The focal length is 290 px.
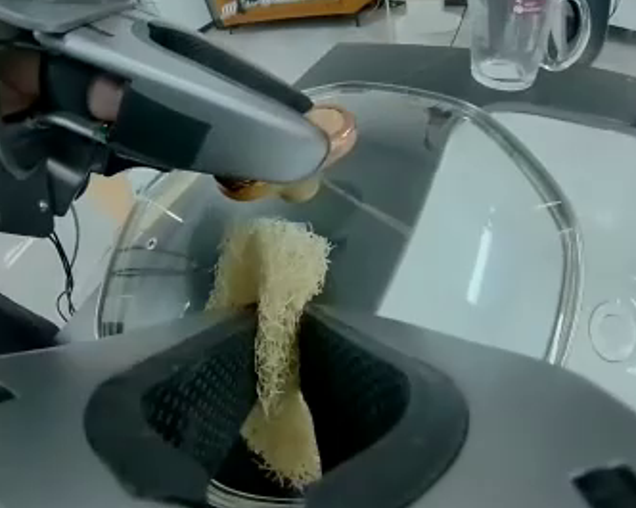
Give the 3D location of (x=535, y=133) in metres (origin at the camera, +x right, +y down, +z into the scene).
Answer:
(0.178, -0.084, 0.193)

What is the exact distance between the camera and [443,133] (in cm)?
19.9

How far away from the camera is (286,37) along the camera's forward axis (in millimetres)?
2172

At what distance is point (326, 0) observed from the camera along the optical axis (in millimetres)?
1823

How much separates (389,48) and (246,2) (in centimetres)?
296.5

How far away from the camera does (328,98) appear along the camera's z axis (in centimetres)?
24.6

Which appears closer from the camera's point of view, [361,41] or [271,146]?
[271,146]

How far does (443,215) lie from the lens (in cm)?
16.8

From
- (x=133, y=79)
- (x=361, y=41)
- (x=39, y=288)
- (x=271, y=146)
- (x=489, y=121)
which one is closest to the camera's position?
(x=133, y=79)

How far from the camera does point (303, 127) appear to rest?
9.7cm

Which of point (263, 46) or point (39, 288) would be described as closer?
point (39, 288)

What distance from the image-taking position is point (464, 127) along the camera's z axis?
0.644 ft

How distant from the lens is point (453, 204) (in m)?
0.170

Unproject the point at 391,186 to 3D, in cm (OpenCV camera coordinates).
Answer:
(4.9, -4.2, 18.6)

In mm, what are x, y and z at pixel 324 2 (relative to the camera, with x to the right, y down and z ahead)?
(110, -2083, 1843)

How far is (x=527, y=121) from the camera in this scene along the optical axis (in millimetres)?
198

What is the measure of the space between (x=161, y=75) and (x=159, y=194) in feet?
0.583

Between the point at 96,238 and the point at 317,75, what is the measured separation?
161.9 centimetres

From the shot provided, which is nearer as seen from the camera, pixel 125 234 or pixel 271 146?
pixel 271 146

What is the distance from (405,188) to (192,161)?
0.137m

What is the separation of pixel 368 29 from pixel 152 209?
8.177ft

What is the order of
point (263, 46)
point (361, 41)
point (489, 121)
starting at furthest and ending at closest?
1. point (263, 46)
2. point (361, 41)
3. point (489, 121)

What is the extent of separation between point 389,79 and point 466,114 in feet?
0.324
